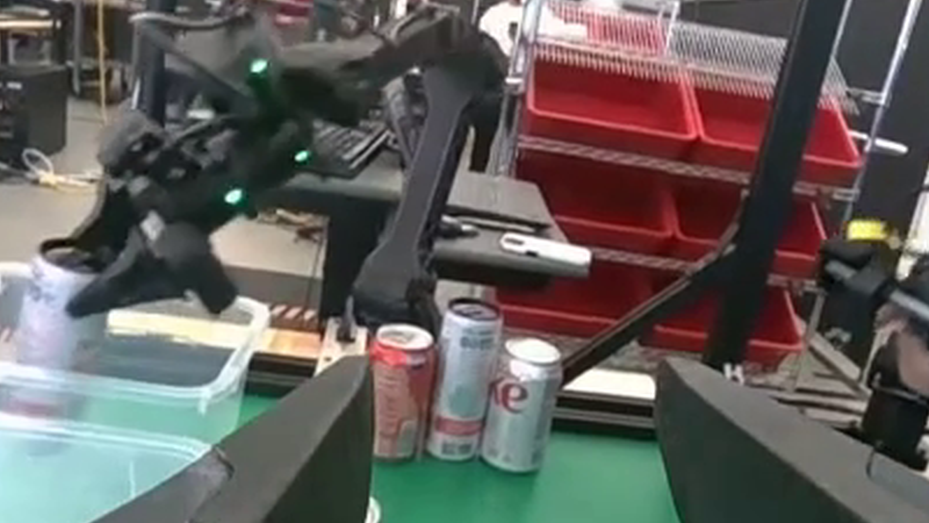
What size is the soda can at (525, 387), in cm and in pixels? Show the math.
Physical size ≈ 13.1 cm
Edges: (506, 471), (536, 340)
Size in pixels = √((536 − 506)² + (471 − 340)²) = 134 px
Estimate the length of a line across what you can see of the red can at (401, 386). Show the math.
Physical size ≈ 12.7 cm
Edges: (401, 326), (401, 459)
Size in pixels = 459 − 326 = 133 px
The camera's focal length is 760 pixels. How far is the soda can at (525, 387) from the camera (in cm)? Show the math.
Distance from the camera = focal length × physical size ÷ size in pixels = 760 × 13.1 ÷ 134 = 74.3 cm
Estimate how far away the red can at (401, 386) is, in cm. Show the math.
Distance from the camera = focal length × physical size ÷ size in pixels = 760 × 12.7 ÷ 133 = 72.6 cm
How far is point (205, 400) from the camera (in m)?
0.50
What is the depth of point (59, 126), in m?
4.46
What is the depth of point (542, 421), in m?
0.72
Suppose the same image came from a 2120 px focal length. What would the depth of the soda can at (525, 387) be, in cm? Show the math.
Distance from the camera = focal length × physical size ÷ size in pixels = 2120 × 13.1 ÷ 134 = 207.3 cm
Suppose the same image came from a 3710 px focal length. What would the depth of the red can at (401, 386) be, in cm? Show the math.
Distance from the camera = focal length × physical size ÷ size in pixels = 3710 × 12.7 ÷ 133 = 354.3 cm
